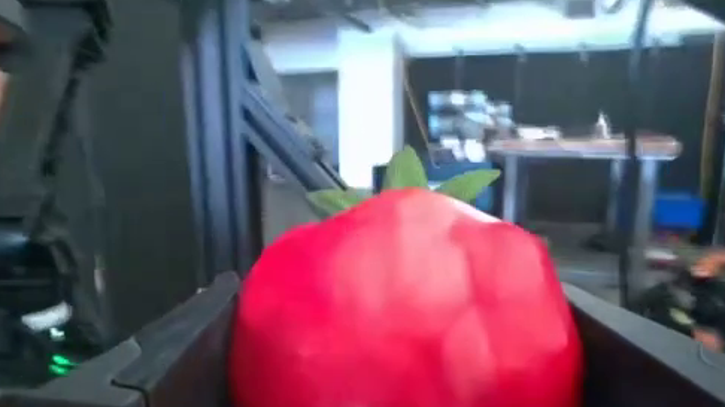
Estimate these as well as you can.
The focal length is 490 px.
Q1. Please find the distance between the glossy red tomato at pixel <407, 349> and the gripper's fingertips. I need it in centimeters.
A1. Roughly 3.1cm.

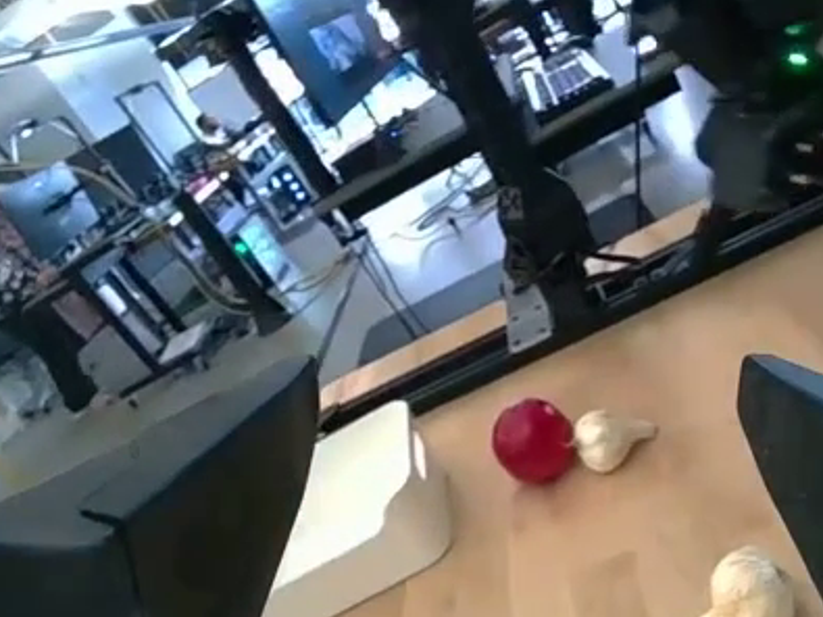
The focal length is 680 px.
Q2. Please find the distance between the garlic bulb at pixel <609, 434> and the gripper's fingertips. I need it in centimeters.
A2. Roughly 44.2cm.

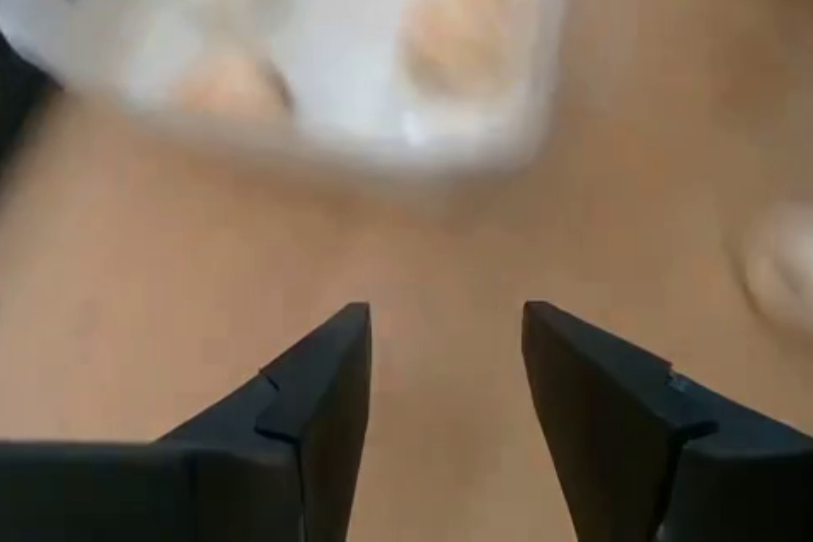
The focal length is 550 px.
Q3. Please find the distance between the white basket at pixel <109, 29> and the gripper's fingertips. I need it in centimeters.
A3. Roughly 21.6cm.

